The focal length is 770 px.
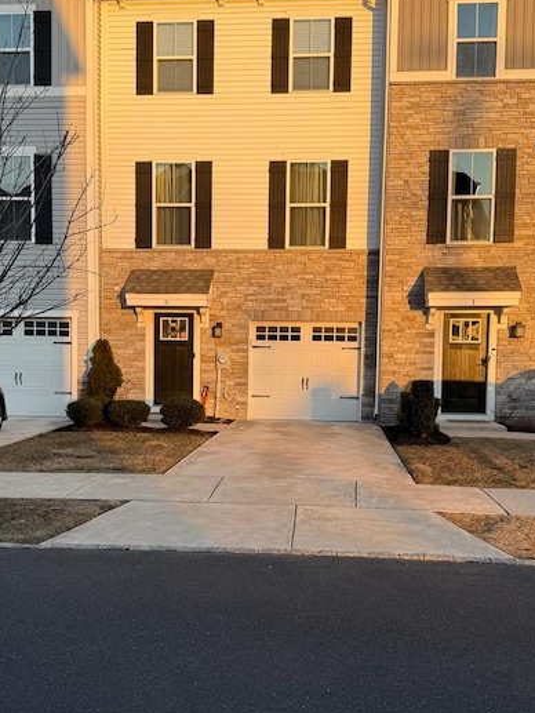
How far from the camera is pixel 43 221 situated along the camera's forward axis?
17.3 meters

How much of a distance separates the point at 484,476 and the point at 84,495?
5.43 m

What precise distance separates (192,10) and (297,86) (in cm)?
287

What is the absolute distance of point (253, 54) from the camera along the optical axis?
17329mm

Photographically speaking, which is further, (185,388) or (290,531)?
(185,388)

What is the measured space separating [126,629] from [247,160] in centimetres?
1391

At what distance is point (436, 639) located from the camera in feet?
15.6

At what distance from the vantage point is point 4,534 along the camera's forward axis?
7.31 m

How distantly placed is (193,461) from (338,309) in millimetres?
6679

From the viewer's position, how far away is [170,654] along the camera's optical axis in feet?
14.5

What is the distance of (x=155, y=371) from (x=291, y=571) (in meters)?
11.8

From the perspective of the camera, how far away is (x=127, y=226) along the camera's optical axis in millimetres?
17652

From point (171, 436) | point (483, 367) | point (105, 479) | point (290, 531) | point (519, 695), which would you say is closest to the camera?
point (519, 695)

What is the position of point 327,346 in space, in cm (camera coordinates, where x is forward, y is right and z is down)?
(1737, 134, -20)

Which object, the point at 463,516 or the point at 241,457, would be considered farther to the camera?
the point at 241,457

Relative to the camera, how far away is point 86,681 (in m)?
4.03

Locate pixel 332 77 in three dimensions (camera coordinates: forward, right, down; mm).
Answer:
(17170, 1415, -6026)

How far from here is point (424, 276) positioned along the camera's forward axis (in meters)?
16.6

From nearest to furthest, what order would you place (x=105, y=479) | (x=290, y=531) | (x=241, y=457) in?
1. (x=290, y=531)
2. (x=105, y=479)
3. (x=241, y=457)

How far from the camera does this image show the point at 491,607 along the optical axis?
5.42m

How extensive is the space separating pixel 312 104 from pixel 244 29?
2.23m

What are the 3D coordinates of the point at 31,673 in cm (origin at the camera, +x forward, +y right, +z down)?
(413, -130, 175)

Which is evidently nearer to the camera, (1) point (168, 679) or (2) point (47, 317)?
(1) point (168, 679)
